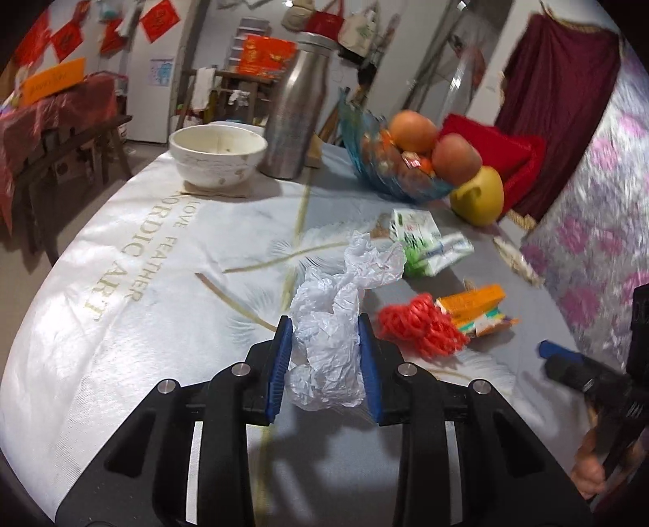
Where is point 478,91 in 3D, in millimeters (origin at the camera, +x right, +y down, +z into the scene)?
(785, -862, 885)

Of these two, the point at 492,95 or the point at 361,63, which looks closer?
the point at 492,95

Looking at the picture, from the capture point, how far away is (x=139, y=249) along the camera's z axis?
0.562ft

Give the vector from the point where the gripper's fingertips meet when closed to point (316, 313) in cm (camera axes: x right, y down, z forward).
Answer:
(-0.4, -1.0, -1.6)

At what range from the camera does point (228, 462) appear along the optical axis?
39 mm

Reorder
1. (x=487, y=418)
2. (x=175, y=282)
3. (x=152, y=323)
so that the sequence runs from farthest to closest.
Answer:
(x=175, y=282), (x=152, y=323), (x=487, y=418)

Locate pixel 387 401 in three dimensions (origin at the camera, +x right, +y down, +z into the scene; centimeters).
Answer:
(1.8, 4.2, 6.3)

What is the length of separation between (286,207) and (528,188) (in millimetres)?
843

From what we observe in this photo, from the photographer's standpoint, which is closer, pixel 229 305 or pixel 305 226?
pixel 229 305

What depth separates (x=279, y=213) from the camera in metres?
0.267

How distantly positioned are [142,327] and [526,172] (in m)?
1.013

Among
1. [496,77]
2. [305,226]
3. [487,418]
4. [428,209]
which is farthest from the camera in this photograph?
[496,77]

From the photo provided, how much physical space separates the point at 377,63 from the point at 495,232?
1.948 meters

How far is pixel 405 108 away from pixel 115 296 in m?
2.343

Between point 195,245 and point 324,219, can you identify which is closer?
point 195,245

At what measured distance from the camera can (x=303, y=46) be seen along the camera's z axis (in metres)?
0.227

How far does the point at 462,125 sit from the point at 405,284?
1.048 m

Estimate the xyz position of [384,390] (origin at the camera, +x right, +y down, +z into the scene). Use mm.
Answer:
(18, 40, 68)

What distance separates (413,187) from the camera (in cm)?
37.5

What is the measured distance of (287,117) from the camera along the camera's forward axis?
28.6 centimetres

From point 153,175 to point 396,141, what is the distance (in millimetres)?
367

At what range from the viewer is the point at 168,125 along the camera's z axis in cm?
162.8

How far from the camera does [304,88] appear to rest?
0.869ft

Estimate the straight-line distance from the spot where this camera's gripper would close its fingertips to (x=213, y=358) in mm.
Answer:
75

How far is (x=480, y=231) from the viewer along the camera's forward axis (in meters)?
0.467

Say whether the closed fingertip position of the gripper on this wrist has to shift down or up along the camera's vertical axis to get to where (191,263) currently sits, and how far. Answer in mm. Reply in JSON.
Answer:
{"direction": "up", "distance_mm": 32}

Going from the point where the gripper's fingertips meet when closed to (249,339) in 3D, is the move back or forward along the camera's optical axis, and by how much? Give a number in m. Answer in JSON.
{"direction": "forward", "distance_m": 0.025}
